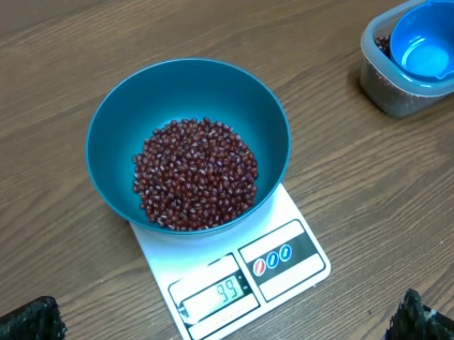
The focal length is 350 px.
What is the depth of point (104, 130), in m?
0.305
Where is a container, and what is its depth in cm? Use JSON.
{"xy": [401, 94], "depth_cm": 37.4}
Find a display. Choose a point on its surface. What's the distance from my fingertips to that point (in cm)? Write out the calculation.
Where the fingertips would meet: at (229, 317), depth ≈ 9.5 cm
Display: at (223, 293), depth ≈ 32.1 cm
Forward = object depth − fingertip depth = 32.1 − 9.5 = 22.6 cm
Right of the fingertips ≈ -0.8 cm
Down from the fingertips ≈ 5.8 cm
Distance = √(forward² + right² + down²) = √(22.6² + (-0.8)² + 5.8²) = 23.3 cm
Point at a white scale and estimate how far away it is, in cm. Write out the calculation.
Location: (230, 272)
Opposite edges: (161, 290), (306, 222)
Span in the image = √((306 − 161)² + (290 − 222)²) = 160 px
Actual span ≈ 15.4 cm
Depth = focal length × actual span ÷ span in the image = 350 × 15.4 ÷ 160 = 33.7 cm
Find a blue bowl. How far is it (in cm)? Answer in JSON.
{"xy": [190, 87], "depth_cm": 34.4}
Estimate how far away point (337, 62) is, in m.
0.461
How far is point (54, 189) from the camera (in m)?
0.380
